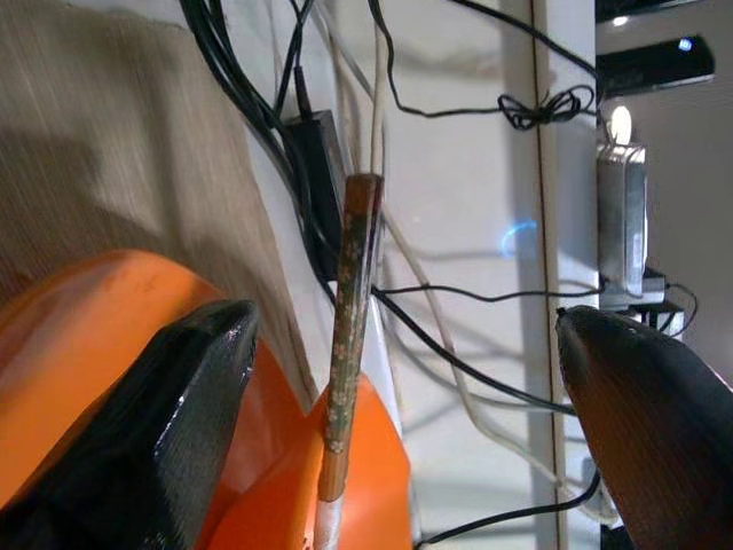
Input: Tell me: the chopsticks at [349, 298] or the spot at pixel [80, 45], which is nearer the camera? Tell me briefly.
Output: Looks like the chopsticks at [349, 298].
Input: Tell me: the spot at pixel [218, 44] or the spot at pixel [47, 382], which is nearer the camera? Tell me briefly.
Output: Looks like the spot at pixel [47, 382].
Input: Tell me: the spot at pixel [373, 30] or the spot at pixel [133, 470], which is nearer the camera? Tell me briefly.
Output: Looks like the spot at pixel [133, 470].
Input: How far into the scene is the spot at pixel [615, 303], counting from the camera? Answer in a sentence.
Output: It's roughly 18.9 in from the lens.
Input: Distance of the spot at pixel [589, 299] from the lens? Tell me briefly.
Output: 16.5 in, roughly.
